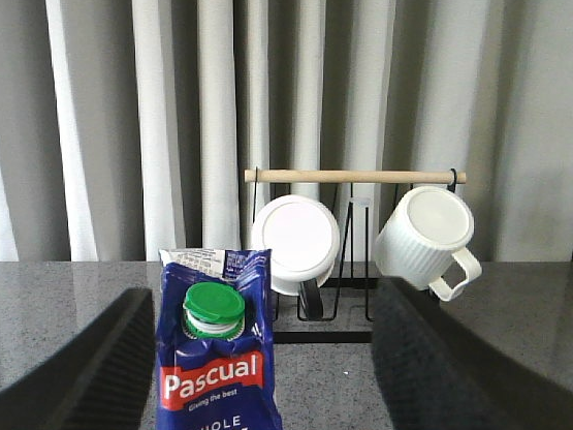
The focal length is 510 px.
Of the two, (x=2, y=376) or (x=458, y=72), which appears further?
(x=458, y=72)

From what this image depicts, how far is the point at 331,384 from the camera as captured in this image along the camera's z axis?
0.49 meters

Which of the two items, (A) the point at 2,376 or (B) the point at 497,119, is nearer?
(A) the point at 2,376

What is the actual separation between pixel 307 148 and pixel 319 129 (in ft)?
0.10

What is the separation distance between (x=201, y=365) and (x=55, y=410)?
18.0cm

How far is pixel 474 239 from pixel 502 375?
760 mm

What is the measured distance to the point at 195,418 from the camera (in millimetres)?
245

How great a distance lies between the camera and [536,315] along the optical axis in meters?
0.63

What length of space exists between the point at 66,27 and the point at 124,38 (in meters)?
0.08

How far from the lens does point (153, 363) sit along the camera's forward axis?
0.11 m

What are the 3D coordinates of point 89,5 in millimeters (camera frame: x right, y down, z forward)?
(-246, -260, 622)

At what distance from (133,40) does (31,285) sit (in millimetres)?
345

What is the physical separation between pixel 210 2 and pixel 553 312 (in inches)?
22.19

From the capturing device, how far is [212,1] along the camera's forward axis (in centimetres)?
60.8

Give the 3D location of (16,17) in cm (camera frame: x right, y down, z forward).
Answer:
(-34.5, -25.2, 63.6)

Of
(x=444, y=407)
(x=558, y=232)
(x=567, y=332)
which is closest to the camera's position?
(x=444, y=407)

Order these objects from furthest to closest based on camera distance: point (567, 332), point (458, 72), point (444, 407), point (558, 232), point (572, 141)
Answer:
1. point (558, 232)
2. point (572, 141)
3. point (458, 72)
4. point (567, 332)
5. point (444, 407)

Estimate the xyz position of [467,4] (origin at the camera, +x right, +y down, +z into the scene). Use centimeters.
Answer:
(22.1, -25.8, 62.1)

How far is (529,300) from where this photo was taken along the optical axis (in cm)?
66.3

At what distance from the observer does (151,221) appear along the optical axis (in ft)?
2.32

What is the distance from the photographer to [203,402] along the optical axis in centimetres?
24.6

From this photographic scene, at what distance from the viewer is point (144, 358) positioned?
0.347 ft
